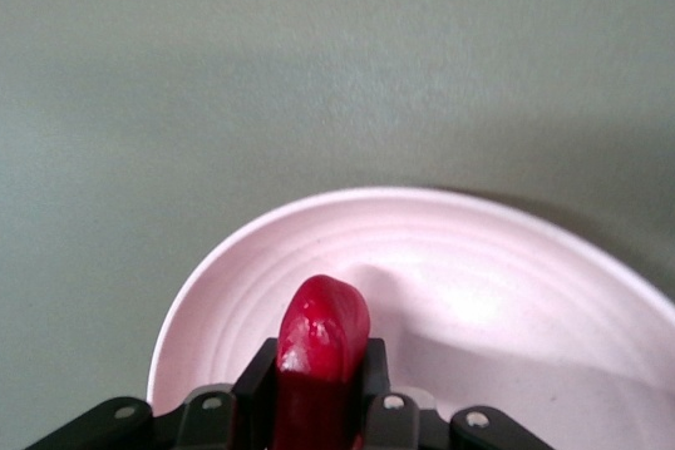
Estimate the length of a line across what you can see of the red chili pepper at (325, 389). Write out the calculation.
True size ~ 2.1 cm
Endpoints: (278, 384), (358, 394)
Size in pixels = sqrt((358 - 278)**2 + (394 - 384)**2) = 81 px
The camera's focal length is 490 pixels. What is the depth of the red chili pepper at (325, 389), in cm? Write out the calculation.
Depth = focal length * true size / size in pixels = 490 * 2.1 / 81 = 12.7 cm
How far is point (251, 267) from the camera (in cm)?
16.2
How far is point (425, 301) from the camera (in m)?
0.154
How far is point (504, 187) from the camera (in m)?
0.148
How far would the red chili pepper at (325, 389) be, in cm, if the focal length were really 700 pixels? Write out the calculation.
Depth = focal length * true size / size in pixels = 700 * 2.1 / 81 = 18.1 cm
